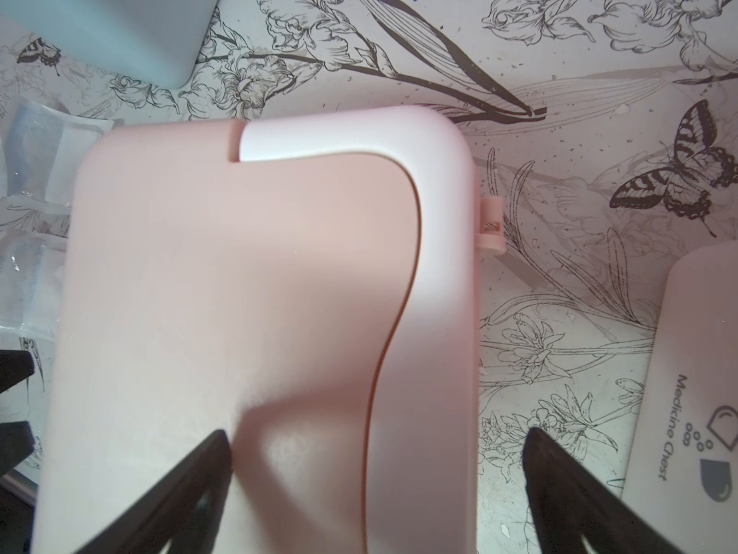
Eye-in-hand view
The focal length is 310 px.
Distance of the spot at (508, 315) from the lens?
9.0 inches.
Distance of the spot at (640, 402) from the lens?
8.2 inches.
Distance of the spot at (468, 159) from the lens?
3.7 inches.
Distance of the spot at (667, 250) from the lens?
8.3 inches.
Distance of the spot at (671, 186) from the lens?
8.4 inches.
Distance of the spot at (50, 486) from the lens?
4.5 inches.
